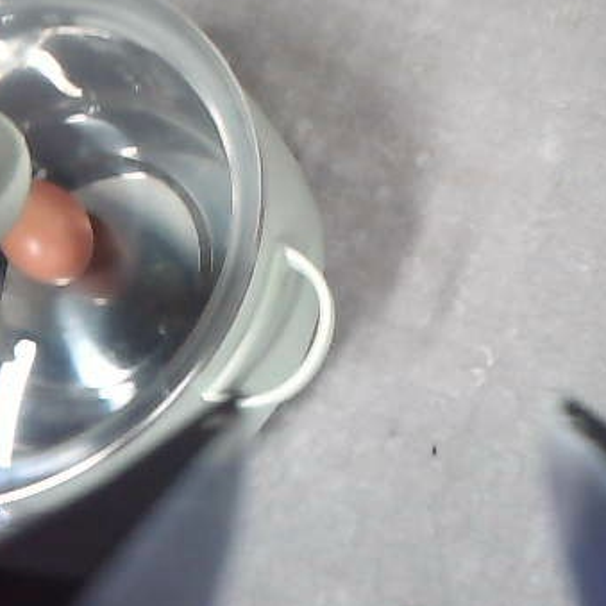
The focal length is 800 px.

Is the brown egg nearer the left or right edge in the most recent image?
left

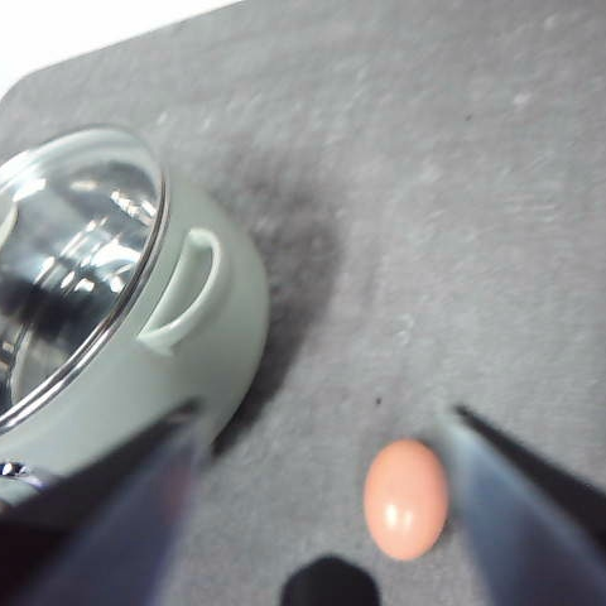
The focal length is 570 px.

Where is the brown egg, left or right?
right

